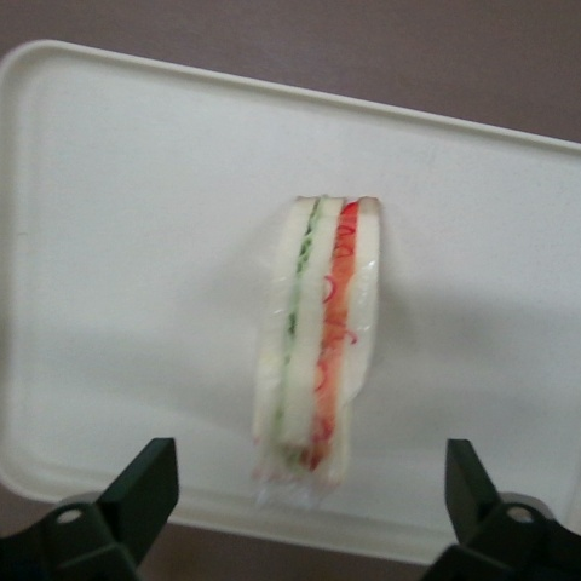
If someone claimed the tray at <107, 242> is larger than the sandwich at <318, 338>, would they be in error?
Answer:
No.
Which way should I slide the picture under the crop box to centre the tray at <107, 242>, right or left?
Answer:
Right.
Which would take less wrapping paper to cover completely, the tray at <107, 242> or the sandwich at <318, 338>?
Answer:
The sandwich.
